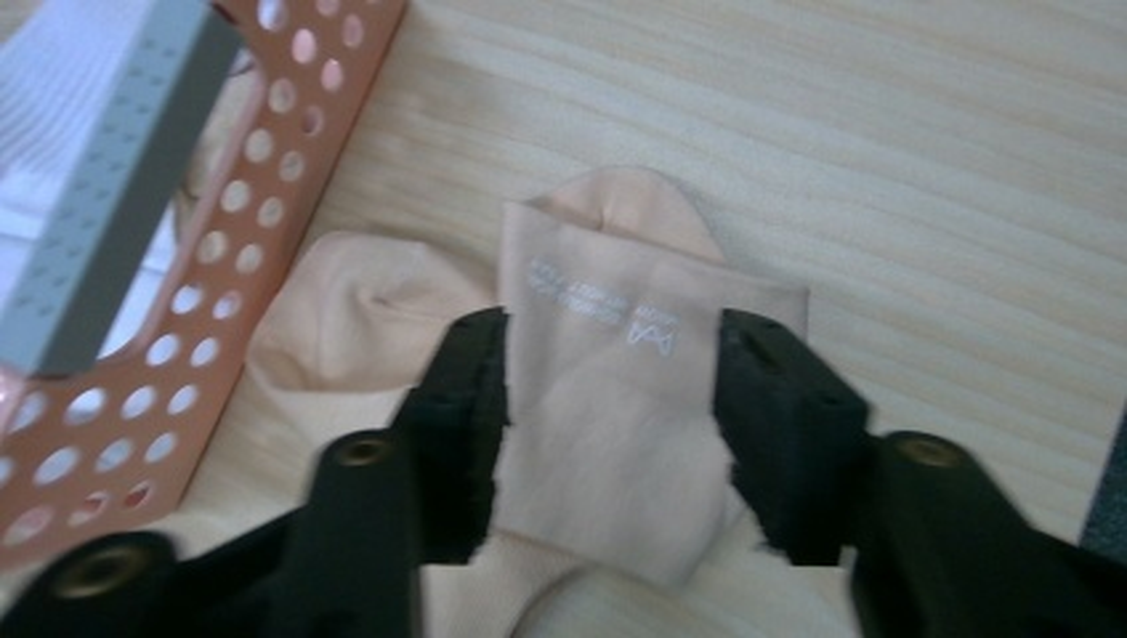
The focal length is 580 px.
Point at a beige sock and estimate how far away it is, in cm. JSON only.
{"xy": [620, 285], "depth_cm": 16.8}
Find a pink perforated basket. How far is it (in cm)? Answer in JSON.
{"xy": [107, 429], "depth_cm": 14.3}
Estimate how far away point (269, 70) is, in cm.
14.6
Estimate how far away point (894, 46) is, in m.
0.175
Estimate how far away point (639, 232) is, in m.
0.173
